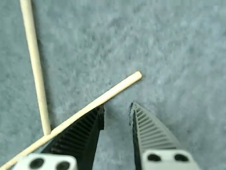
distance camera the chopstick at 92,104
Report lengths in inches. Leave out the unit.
4.8
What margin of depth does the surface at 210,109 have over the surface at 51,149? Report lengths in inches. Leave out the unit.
1.5
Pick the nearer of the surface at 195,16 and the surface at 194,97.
surface at 195,16
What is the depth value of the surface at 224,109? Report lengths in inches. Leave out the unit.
4.8
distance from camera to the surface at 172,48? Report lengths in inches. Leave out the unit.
4.1
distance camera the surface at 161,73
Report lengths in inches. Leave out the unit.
4.4
